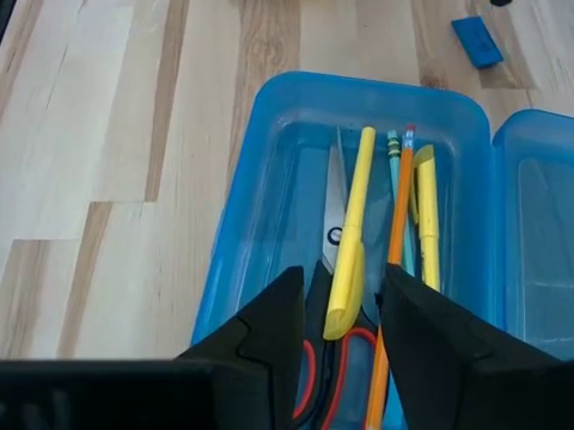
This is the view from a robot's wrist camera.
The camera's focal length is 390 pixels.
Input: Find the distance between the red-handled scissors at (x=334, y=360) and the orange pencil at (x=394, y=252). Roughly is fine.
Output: 3 in
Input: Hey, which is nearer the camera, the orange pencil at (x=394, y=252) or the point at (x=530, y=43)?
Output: the orange pencil at (x=394, y=252)
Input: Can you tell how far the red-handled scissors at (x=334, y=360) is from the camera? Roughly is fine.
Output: 8 in
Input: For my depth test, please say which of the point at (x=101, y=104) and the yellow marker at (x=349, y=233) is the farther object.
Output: the point at (x=101, y=104)
